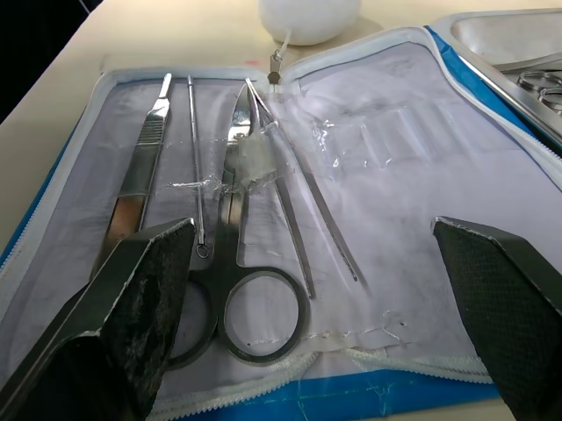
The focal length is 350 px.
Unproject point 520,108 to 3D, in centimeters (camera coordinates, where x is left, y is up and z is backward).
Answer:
(-10.0, 4.1, -14.2)

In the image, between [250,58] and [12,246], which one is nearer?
[12,246]

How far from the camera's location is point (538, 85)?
168 mm

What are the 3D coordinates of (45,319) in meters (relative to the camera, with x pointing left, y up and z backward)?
(0.057, -0.027, -0.083)

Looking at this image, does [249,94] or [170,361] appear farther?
[249,94]

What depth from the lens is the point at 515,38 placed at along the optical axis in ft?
0.646

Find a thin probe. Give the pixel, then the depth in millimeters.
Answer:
[195,167], 123 millimeters

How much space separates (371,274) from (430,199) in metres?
0.035

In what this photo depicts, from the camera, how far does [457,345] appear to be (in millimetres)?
81

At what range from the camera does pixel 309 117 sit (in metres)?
0.143

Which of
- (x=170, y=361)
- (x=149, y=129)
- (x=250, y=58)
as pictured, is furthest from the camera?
(x=250, y=58)

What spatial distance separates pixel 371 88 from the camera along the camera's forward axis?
15.5 centimetres

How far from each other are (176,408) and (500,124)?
143mm

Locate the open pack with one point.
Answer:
[386, 167]

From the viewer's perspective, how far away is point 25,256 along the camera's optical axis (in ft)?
0.335

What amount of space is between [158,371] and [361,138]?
4.08 inches

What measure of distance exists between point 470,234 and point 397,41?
0.421 ft

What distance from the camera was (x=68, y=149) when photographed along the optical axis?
0.125m

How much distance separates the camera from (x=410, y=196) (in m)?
0.113
